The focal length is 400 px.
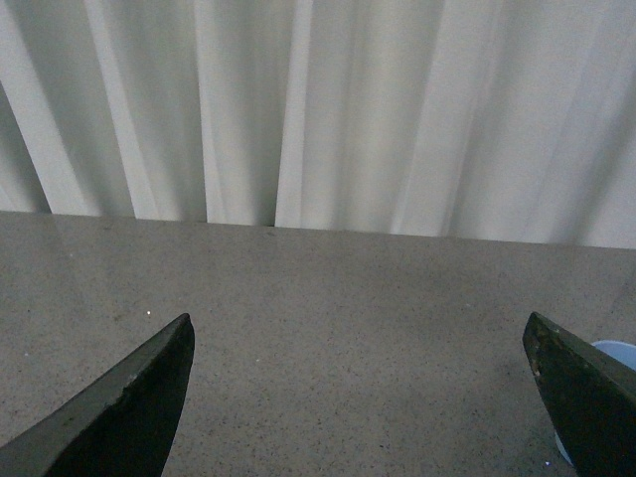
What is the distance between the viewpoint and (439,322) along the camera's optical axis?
1.678ft

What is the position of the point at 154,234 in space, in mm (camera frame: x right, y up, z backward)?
(-285, 18, -692)

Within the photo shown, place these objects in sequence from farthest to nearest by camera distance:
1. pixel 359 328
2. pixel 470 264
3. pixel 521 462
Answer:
pixel 470 264
pixel 359 328
pixel 521 462

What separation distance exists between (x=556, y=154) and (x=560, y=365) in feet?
2.051

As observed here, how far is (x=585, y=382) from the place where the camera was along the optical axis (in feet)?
0.258

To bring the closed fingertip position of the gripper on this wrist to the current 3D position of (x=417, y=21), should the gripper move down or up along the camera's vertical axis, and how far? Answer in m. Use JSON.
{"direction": "up", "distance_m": 0.326}

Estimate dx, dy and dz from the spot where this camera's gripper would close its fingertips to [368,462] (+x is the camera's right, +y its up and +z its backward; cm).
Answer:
(3.6, -17.2, -24.7)

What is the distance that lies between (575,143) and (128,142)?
690 mm

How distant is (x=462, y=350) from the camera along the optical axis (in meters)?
0.470

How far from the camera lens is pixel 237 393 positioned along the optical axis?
410mm

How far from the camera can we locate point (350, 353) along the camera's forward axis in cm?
46.3

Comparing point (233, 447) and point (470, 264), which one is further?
point (470, 264)

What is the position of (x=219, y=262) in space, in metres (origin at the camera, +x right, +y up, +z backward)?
(-0.154, -0.029, -0.620)

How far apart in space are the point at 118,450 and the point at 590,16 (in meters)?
0.654

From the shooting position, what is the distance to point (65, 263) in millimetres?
607

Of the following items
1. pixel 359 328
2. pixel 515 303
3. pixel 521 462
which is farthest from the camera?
pixel 515 303

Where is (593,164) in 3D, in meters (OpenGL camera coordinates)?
(0.435, 0.126, -0.619)

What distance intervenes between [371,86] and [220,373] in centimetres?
44.9

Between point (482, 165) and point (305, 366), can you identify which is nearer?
point (305, 366)

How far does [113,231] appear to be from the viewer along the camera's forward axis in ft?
2.282

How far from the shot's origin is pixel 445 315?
523 mm

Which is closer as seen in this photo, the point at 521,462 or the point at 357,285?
the point at 521,462

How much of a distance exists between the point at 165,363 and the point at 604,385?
87 millimetres

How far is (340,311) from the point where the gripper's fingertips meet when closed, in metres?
0.431

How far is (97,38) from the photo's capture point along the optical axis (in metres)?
0.538

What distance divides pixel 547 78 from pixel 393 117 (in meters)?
0.214

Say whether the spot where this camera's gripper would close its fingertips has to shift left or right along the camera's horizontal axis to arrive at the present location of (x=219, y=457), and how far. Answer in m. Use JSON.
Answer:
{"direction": "left", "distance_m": 0.096}
